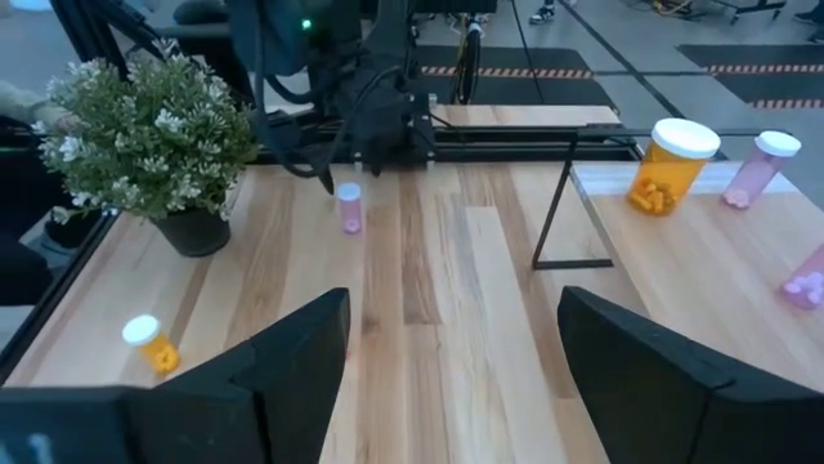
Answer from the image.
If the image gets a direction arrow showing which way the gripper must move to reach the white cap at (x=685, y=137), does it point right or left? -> right
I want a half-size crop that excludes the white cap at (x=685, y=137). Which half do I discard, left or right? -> right
